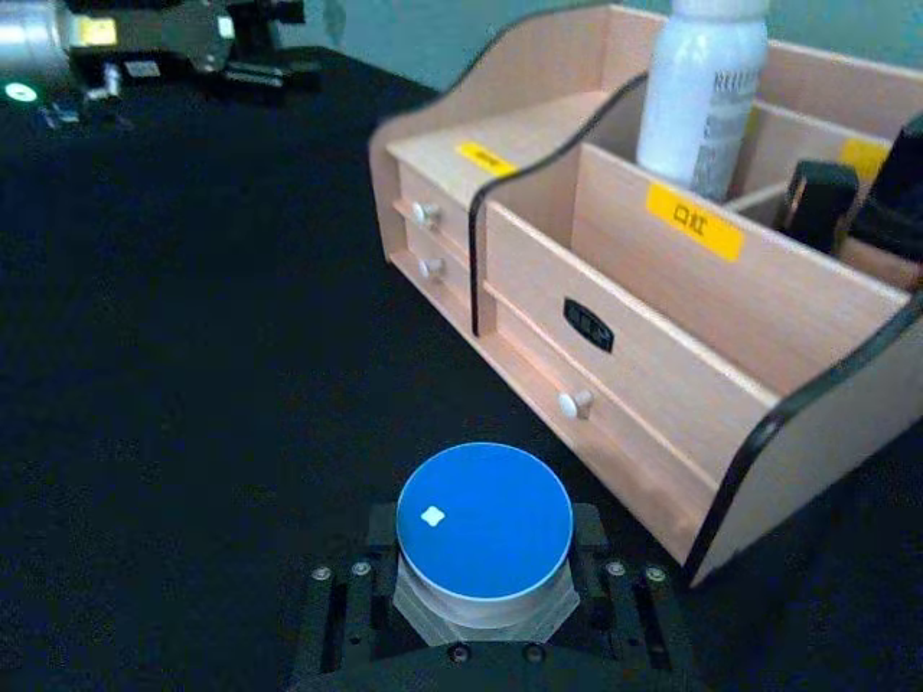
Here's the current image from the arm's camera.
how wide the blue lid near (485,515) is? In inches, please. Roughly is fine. Somewhere near 2 in.
